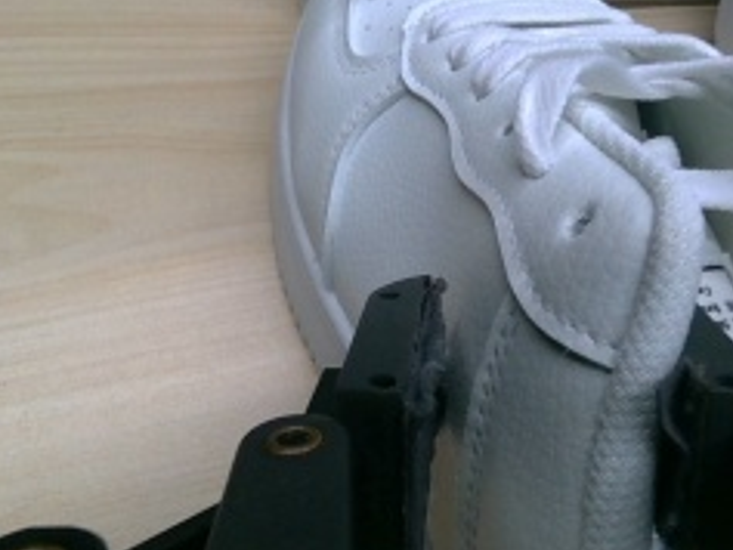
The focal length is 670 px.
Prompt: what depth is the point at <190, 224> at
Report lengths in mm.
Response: 197mm.

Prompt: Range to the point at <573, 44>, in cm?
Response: 11.0cm.

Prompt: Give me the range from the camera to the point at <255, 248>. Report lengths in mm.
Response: 195mm.

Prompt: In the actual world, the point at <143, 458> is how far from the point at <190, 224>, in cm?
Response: 6.8cm.

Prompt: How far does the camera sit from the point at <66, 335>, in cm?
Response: 17.6cm.

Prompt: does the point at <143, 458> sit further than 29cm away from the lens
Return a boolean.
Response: False

